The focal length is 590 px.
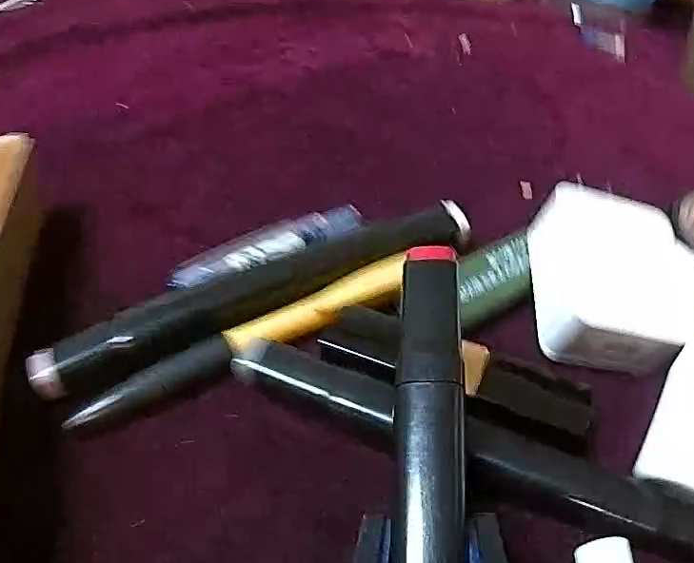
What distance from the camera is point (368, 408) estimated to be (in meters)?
0.144

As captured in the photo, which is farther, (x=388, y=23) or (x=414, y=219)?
(x=388, y=23)

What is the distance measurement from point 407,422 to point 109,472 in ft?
0.280

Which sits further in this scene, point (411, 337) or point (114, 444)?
point (114, 444)

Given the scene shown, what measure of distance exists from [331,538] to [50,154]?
0.226 m

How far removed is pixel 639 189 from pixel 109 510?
24.7 centimetres

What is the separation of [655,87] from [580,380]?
0.263 meters

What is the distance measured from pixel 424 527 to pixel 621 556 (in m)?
0.058

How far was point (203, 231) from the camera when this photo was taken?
21.2cm

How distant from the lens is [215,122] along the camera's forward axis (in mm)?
268

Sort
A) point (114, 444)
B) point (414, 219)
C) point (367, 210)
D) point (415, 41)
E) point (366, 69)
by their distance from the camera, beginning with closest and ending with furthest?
point (114, 444)
point (414, 219)
point (367, 210)
point (366, 69)
point (415, 41)

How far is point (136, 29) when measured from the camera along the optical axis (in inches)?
14.36

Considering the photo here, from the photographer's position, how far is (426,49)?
335 millimetres

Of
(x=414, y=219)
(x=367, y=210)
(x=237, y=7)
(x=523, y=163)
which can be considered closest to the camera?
(x=414, y=219)

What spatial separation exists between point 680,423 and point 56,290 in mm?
202

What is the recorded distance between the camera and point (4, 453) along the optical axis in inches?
5.72

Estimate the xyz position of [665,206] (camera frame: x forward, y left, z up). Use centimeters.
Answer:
(23.6, -14.2, 3.9)

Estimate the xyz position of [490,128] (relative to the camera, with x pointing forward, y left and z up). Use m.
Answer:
(0.270, -0.067, 0.075)

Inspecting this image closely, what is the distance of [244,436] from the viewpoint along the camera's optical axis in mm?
152

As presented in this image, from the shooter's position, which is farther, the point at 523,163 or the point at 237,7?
the point at 237,7

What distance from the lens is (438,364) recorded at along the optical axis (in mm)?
122

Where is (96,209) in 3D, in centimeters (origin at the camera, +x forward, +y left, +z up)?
(22.3, 10.2, 3.2)

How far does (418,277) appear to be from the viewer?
13.9 centimetres
